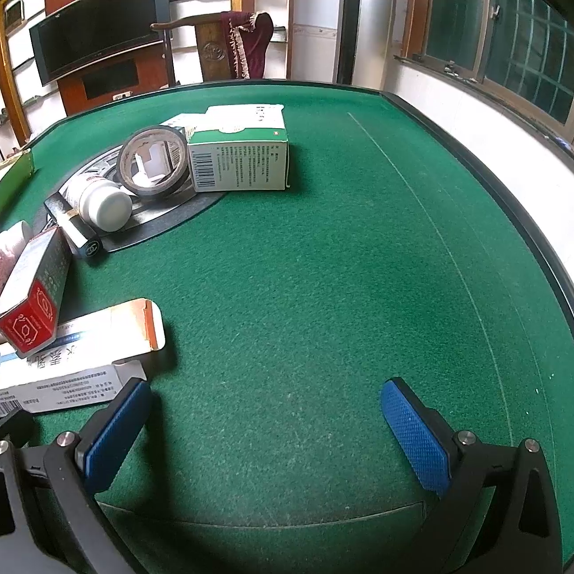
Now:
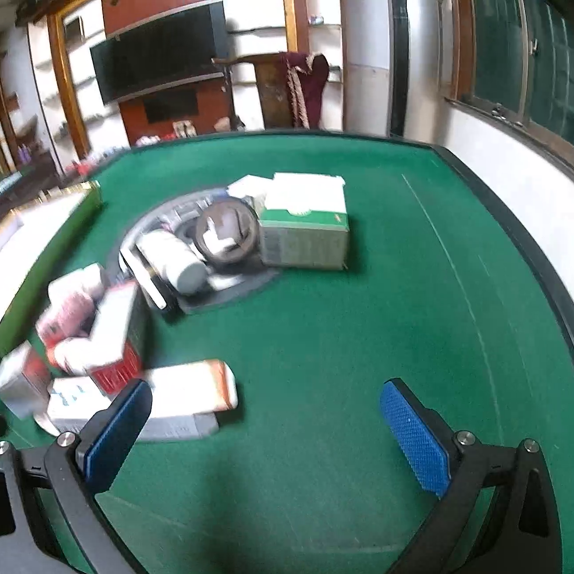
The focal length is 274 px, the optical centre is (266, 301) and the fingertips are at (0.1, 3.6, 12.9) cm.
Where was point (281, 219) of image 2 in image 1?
[212, 140]
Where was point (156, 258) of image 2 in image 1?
[78, 198]
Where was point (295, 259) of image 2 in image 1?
[230, 183]
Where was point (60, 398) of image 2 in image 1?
out of view
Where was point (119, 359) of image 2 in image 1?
[25, 301]
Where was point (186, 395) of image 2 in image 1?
[107, 344]
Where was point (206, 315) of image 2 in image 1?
[132, 252]
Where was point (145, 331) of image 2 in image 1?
[65, 278]
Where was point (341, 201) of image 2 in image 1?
[280, 120]
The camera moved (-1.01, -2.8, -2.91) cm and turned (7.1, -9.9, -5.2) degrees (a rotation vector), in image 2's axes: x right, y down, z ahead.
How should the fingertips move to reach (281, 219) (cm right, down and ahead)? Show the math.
Match in image 1: (212, 140)
Lens distortion: too large to triangulate
Estimated depth ≈ 20.5 cm
Right of the camera ≈ 1.1 cm
Down from the camera ≈ -6.3 cm
Offset = (right, down, depth) - fingertips = (1.1, -6.3, 20.5) - (0.1, 3.6, 12.9) = (1.0, -9.9, 7.6) cm
If I closed now, would that point be between the fingertips? no
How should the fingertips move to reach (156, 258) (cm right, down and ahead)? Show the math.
Match in image 1: (78, 198)
Lens distortion: too large to triangulate
Estimated depth ≈ 21.0 cm
Right of the camera ≈ -9.0 cm
Down from the camera ≈ -3.5 cm
Offset = (right, down, depth) - fingertips = (-9.0, -3.5, 21.0) - (0.1, 3.6, 12.9) = (-9.1, -7.1, 8.1) cm
If I closed now, would that point be between the fingertips? no
